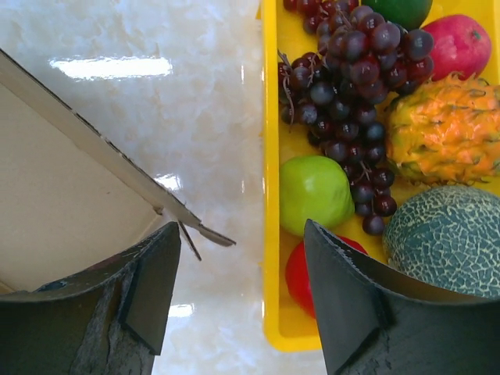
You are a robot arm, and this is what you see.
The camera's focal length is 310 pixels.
Q: Estimate the distance between the fingertips and the box at (82, 208).
A: 198 millimeters
Q: What forward advance puts the fingertips level with the red apple at (462, 43)?
A: 203 millimeters
Q: Question for the scene: gripper goes 200 millimeters ahead in its facing direction — is the green fruit at (315, 191) still beyond it? Reply YES or NO.
A: NO
Q: Would you say the green fruit at (315, 191) is left or right of the gripper?
A: right
Q: Give the lateral move that would center the gripper on the yellow tray at (291, 331).
A: 37 millimeters right
